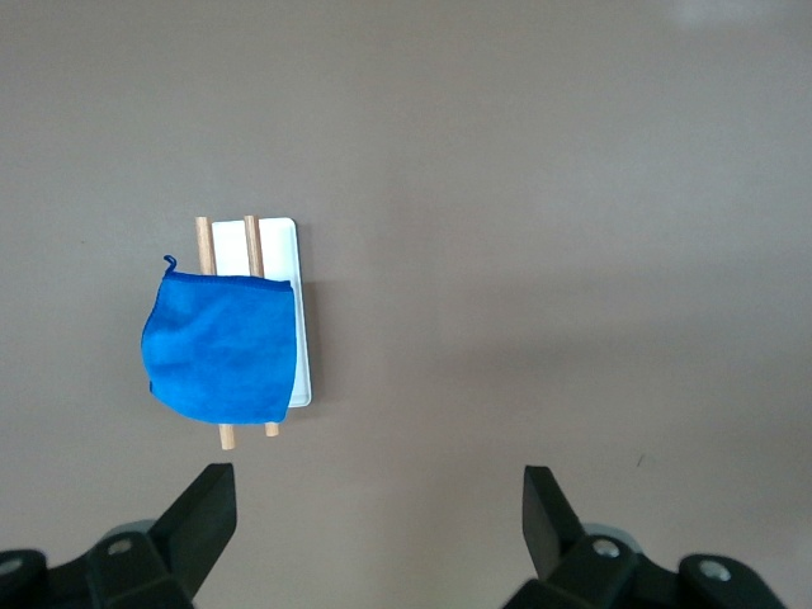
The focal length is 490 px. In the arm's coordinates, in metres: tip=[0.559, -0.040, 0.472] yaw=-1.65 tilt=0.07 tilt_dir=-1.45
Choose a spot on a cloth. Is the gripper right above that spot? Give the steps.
Cloth: pixel (218, 339)
Going straight down, the gripper lands at: (378, 330)
Gap right in the picture ≈ -0.156 m
Gap up in the picture ≈ 0.014 m
Picture right, in the arm's axes = (cos(yaw), sin(yaw)) = (cos(-1.65), sin(-1.65)) = (-0.079, -0.997)
Picture up, in the arm's axes = (-sin(yaw), cos(yaw)) = (0.997, -0.079)
Move = gap right × picture right + gap up × picture up = -0.156 × (-0.079, -0.997) + 0.014 × (0.997, -0.079) = (0.026, 0.154) m
Goal = tip + move = (0.559, -0.040) + (0.026, 0.154) = (0.585, 0.114) m
Length of the move = √(0.026² + 0.154²) = 0.156 m
Lined up (within 0.02 m)? 0.156 ≥ 0.02, so no
